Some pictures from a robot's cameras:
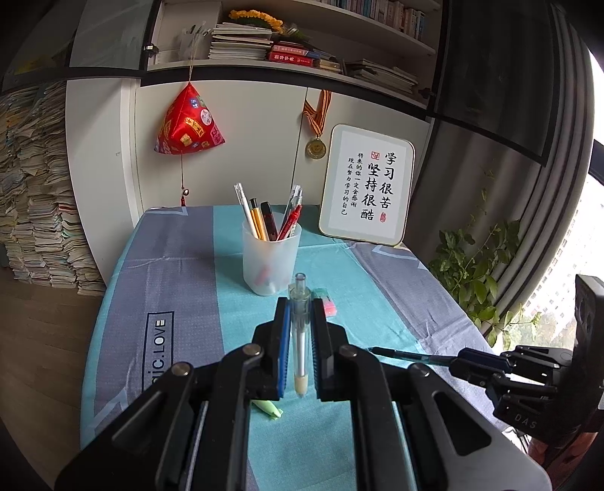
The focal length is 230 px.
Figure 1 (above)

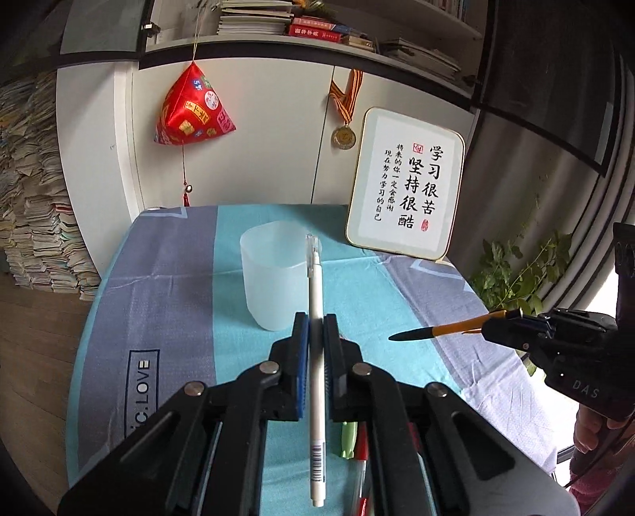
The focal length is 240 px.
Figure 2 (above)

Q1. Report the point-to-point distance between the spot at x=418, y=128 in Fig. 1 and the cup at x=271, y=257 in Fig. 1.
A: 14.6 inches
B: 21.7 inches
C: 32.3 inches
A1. C

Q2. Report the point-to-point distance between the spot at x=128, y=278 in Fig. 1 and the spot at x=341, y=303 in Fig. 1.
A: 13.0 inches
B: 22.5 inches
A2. A

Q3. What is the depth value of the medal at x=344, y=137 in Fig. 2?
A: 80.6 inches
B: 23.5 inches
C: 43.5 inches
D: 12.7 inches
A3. B

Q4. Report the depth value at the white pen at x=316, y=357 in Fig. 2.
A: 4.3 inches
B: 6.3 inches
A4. A

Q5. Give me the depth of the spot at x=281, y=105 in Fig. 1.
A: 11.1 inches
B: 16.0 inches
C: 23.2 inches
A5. C

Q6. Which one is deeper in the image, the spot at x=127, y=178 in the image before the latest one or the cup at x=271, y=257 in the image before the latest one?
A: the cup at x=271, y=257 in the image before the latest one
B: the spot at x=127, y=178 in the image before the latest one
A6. B

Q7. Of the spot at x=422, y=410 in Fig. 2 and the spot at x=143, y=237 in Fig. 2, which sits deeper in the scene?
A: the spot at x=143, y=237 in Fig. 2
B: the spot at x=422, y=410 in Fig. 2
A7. A

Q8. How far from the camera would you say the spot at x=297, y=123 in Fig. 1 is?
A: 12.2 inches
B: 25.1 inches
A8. B

